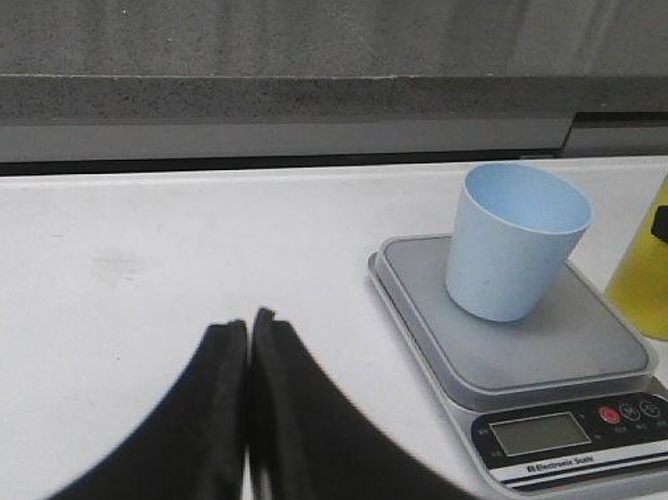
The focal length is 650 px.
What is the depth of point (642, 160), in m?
0.696
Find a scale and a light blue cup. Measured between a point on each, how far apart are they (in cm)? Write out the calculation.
Scale: at (553, 399), depth: about 38.5 cm
Light blue cup: at (530, 207), depth: about 41.3 cm
Offset in the image plane: about 11.3 cm
Depth offset = 41.3 - 38.5 = 2.8 cm
Straight-line distance = sqrt(offset in the image plane^2 + depth offset^2) = sqrt(11.3^2 + 2.8^2) = 11.6 cm
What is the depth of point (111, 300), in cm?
46.1
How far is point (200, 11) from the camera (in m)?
0.679
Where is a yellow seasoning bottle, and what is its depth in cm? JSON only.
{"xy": [638, 286], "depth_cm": 46.1}
